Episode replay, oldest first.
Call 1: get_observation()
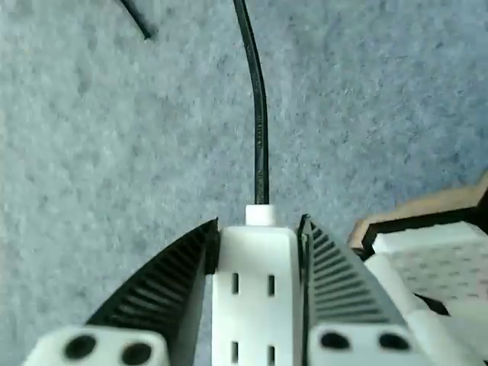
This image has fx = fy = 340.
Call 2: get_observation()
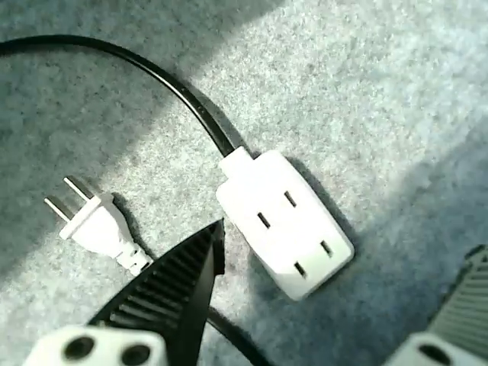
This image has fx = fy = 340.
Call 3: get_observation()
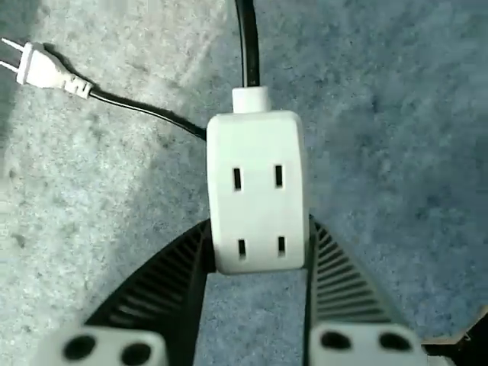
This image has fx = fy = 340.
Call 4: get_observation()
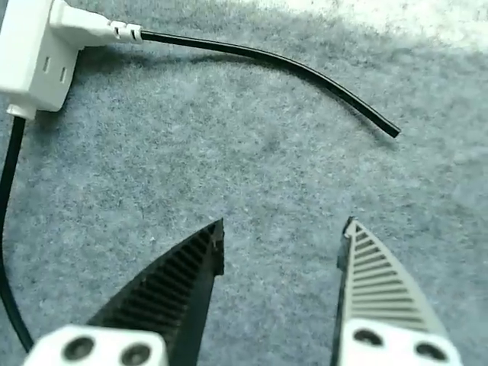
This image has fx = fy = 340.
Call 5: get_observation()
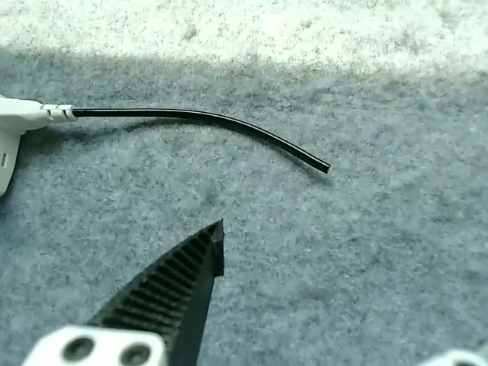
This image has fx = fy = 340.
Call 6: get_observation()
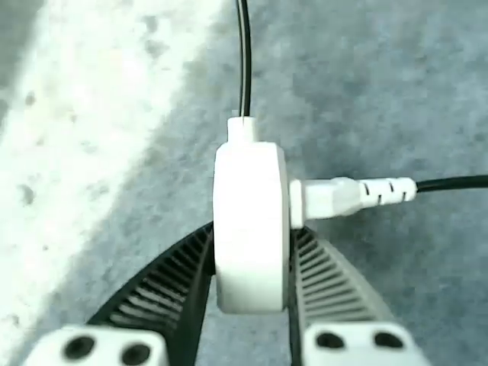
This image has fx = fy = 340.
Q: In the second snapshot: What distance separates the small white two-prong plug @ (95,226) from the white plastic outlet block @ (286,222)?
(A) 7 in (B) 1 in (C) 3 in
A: C
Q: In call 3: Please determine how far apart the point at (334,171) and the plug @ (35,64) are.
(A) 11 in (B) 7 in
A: B
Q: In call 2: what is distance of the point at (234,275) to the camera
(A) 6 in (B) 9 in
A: A
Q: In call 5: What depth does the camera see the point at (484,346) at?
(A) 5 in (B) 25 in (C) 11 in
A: A
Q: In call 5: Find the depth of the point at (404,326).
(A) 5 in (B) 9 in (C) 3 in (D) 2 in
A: A
